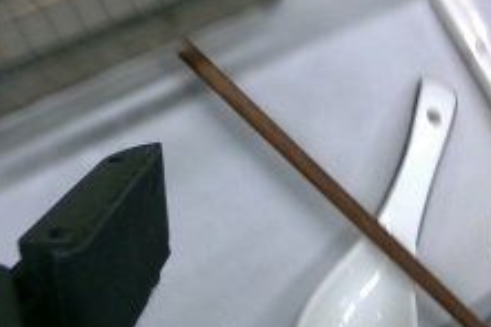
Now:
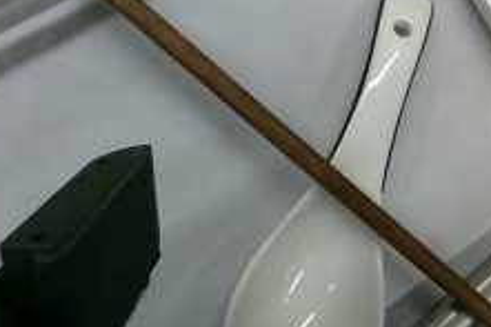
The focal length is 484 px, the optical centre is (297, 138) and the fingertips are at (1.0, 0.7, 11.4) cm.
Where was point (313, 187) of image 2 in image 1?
[363, 240]
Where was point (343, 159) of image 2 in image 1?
[386, 218]
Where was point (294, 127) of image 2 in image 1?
[346, 191]
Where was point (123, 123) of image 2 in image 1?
[208, 180]
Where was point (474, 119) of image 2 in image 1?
[489, 190]
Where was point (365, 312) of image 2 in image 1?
out of view
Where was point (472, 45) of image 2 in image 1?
[488, 132]
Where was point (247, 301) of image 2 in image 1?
out of view
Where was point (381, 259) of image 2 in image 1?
[414, 299]
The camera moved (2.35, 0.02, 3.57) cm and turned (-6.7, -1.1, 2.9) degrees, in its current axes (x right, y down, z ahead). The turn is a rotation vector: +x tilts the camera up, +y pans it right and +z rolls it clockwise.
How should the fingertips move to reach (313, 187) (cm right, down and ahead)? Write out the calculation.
In image 1: (363, 240)
Lens distortion: small
With the camera's turn undone = (363, 240) rotated by (6.7, 1.1, -2.9) degrees = (375, 179)
Parallax in x = 375 - 313 = 62 px
Pixels from centre = 375 - 297 = 78 px
Depth = (focal length * move right - pixels from centre * move ahead) / parallax = (484 * 2.35 - 78 * 3.57) / 62 = (1137.4 - 278.46) / 62 = 858.94 / 62 = 13.9 cm
Right of the camera = (x - centre x) * depth / focal length = (313 - 297) * 13.9 / 484 = 0.5 cm
Down from the camera = (y - centre y) * depth / focal length = (187 - 138) * 13.9 / 484 = 1.4 cm
From the fingertips = (right, down, depth) - fingertips = (0.5, 1.4, 13.9) - (1.0, 0.7, 11.4) = (-0.5, 0.7, 2.5) cm
Would closing now pinch that exact spot? no
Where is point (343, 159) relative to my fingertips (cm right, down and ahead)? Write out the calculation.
In image 1: (386, 218)
Lens distortion: small
With the camera's turn undone = (386, 218) rotated by (6.7, 1.1, -2.9) degrees = (397, 156)
Parallax in x = 397 - 343 = 54 px
Pixels from centre = 397 - 297 = 100 px
Depth = (focal length * move right - pixels from centre * move ahead) / parallax = (484 * 2.35 - 100 * 3.57) / 54 = (1137.4 - 357) / 54 = 780.4 / 54 = 14.5 cm
Right of the camera = (x - centre x) * depth / focal length = (343 - 297) * 14.5 / 484 = 1.4 cm
Down from the camera = (y - centre y) * depth / focal length = (159 - 138) * 14.5 / 484 = 0.6 cm
From the fingertips = (right, down, depth) - fingertips = (1.4, 0.6, 14.5) - (1.0, 0.7, 11.4) = (0.4, -0.1, 3.1) cm
Would closing now pinch that exact spot? no
